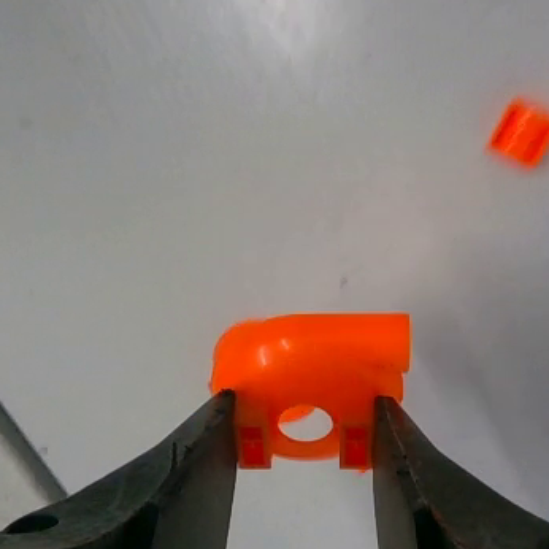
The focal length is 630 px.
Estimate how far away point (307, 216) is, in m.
0.223
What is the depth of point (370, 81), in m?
0.198
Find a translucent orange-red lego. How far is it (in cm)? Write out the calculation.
Pixel: (310, 370)
Edges: (211, 392), (402, 392)
Span in pixels = 402 - 211 = 191 px
Real span: about 4.5 cm
Depth = focal length * real span / span in pixels = 630 * 4.5 / 191 = 14.8 cm
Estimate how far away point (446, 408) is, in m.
0.239
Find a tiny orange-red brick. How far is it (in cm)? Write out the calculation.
Pixel: (524, 134)
Edges: (510, 161), (540, 105)
Span in pixels = sqrt((540 - 510)^2 + (161 - 105)^2) = 64 px
Real span: about 1.9 cm
Depth = focal length * real span / span in pixels = 630 * 1.9 / 64 = 18.7 cm
